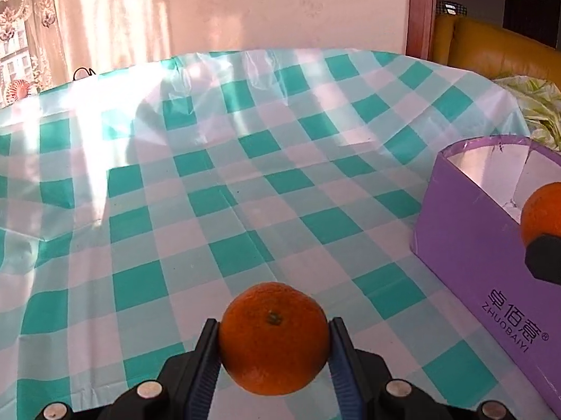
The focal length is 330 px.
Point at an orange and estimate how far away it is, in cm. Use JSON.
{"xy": [272, 330], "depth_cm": 10.2}
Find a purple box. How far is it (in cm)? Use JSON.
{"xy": [549, 319], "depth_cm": 18.3}
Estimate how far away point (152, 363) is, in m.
0.250
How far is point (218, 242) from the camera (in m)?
0.363
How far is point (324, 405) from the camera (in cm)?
22.4
